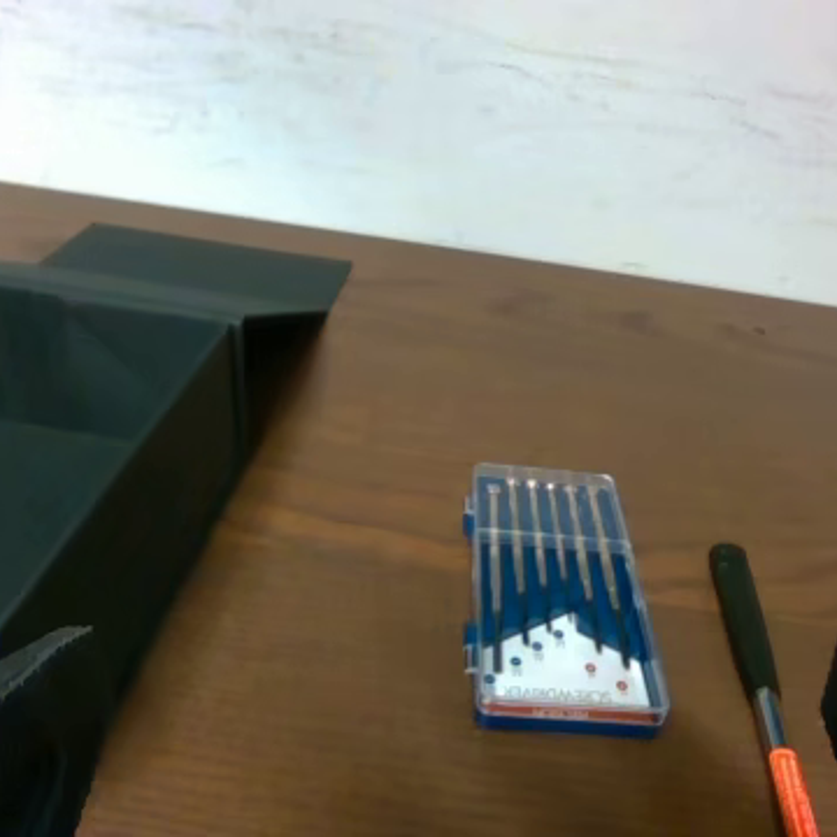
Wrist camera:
**Question:** Robot, how far forward along the tool axis is the screwdriver @ 749,640 from your fingertips?
(A) 26.0 cm
(B) 17.3 cm
**Answer:** B

**Question:** Gripper needs to go left or right to reach the screwdriver @ 749,640?
(A) right
(B) left
**Answer:** A

